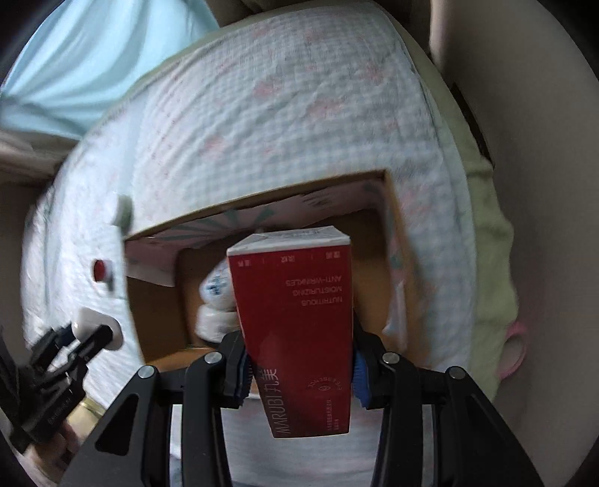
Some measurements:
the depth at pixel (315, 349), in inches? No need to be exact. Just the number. 3
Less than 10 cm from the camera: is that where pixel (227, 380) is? yes
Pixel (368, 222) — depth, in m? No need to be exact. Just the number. 0.24
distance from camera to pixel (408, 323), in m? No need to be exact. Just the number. 0.15
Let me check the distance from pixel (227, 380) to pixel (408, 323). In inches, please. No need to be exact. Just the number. 5
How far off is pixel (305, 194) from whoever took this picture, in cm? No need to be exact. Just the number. 17
